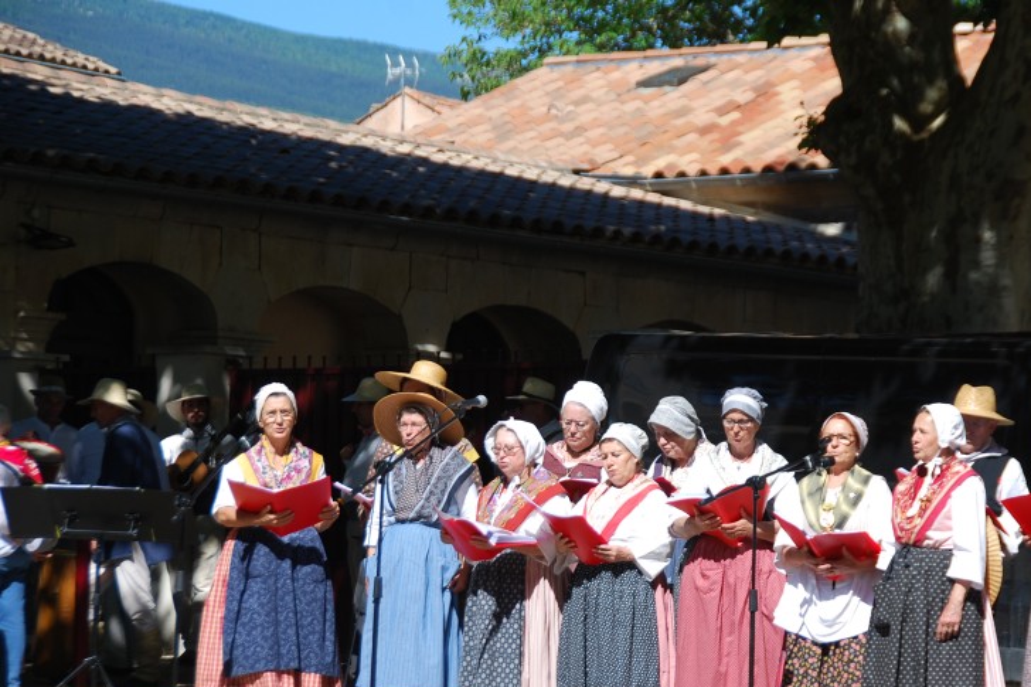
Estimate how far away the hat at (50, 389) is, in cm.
2880.0
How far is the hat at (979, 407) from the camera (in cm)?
2130.0
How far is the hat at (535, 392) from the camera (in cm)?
2780.0
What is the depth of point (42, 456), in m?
24.84
